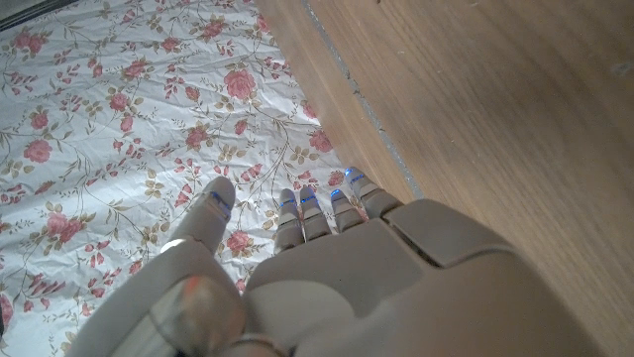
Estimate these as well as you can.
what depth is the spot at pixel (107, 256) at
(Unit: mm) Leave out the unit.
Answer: 496
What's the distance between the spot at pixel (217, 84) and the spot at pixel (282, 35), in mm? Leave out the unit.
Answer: 220
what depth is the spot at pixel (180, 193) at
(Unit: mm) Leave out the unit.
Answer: 536
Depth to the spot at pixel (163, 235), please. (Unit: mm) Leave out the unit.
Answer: 508
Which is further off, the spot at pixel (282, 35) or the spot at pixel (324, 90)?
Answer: spot at pixel (282, 35)
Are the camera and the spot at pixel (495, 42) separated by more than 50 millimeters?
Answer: Yes.
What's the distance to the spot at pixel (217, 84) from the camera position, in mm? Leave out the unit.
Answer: 603
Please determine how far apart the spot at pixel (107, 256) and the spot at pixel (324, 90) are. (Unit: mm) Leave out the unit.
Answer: 577
